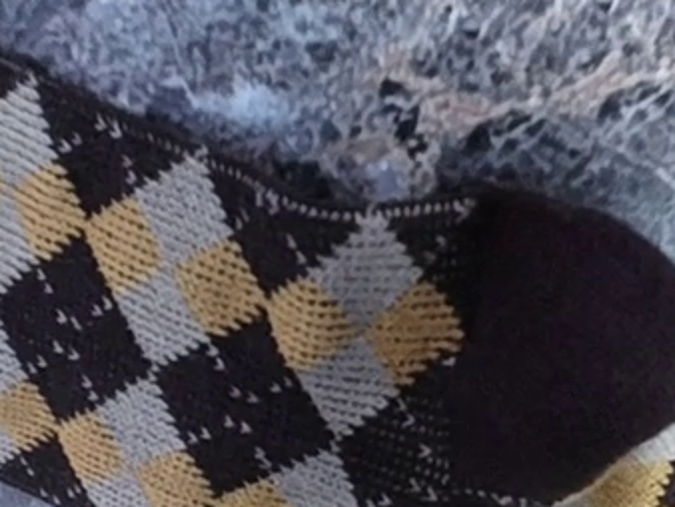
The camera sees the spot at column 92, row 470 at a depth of 0.115 metres.
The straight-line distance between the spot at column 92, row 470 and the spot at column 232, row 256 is 0.050 metres.
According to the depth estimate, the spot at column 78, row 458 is 0.115 metres from the camera.
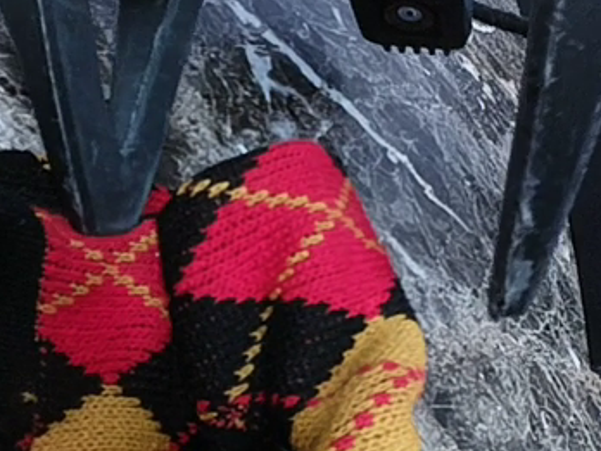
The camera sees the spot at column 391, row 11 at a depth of 0.170 metres.
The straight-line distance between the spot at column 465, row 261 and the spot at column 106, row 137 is 0.126 metres.
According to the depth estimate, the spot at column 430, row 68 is 0.232 metres from the camera.
